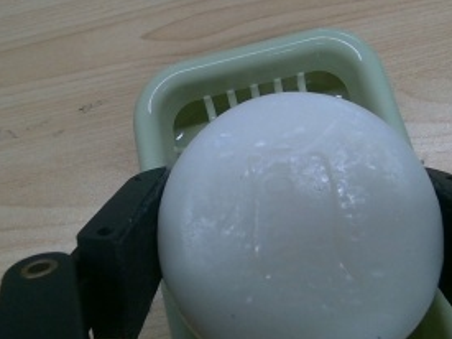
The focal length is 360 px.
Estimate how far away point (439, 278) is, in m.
0.08
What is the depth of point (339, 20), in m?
0.16
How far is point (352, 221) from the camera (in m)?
0.07
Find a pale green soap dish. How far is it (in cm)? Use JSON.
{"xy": [318, 60], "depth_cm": 12.5}
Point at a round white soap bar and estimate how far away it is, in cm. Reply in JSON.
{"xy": [299, 219], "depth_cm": 7.1}
